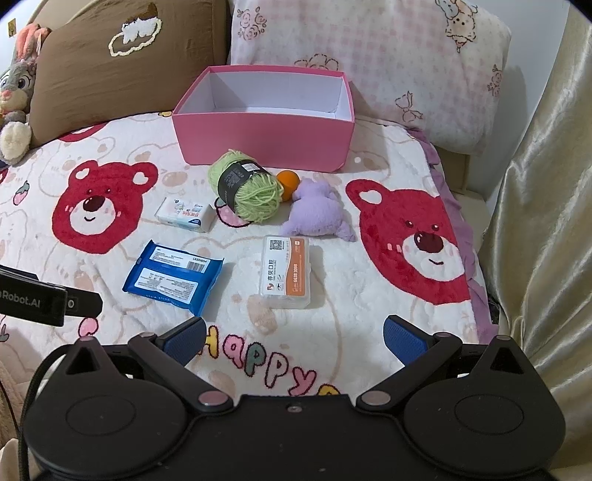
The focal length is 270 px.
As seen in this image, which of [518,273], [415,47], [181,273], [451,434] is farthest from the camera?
[518,273]

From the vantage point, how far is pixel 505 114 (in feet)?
1.916

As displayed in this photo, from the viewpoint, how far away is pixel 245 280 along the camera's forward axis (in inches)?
13.52

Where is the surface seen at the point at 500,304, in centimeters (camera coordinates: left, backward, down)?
(-54.7, -57.0, 12.7)

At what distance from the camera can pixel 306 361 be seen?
0.949 feet

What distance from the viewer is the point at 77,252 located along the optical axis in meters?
0.338

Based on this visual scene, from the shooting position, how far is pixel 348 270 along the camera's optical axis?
36.1cm

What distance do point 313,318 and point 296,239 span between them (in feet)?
0.327

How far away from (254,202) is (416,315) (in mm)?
257

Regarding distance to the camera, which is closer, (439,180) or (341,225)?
(341,225)

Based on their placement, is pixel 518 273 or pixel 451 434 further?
pixel 518 273

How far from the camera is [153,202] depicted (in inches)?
15.94

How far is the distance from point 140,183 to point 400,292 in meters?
0.462

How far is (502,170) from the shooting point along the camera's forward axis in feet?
2.428

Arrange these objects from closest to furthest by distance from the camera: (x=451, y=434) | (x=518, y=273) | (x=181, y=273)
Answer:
(x=451, y=434) < (x=181, y=273) < (x=518, y=273)

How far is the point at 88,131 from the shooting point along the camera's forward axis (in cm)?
50.2

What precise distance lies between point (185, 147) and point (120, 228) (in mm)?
172

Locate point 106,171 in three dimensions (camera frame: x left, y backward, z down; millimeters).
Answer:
(374, -437, -170)

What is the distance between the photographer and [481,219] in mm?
767

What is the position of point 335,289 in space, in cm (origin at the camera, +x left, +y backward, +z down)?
(-5.2, -34.4, 4.2)

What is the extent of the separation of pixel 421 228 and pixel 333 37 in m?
0.413

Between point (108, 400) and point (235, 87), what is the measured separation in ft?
1.984

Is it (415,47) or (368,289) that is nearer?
(368,289)
